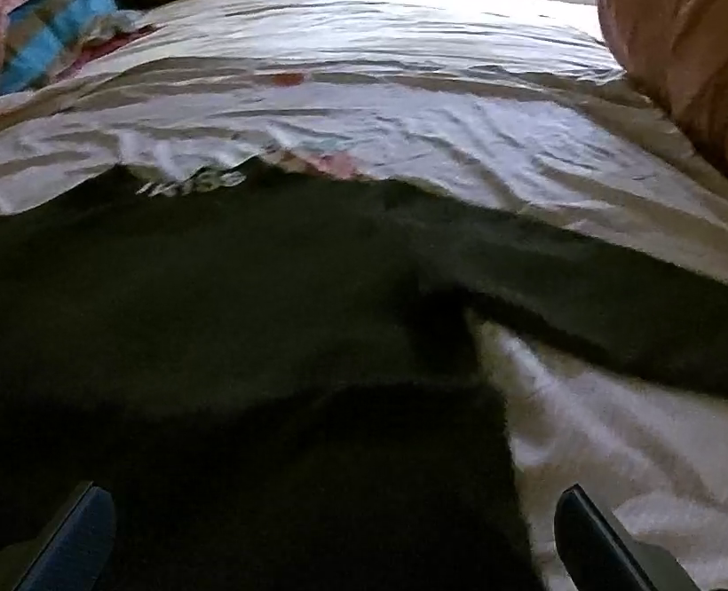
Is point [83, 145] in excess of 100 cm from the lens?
nope
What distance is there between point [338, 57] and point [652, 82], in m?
Best guess: 0.456 m.
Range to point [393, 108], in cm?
Its depth is about 58.8 cm.
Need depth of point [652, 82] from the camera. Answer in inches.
Around 21.6 in.
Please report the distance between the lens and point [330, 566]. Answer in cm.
Depth: 18.1 cm.
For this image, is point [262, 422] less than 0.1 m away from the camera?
nope
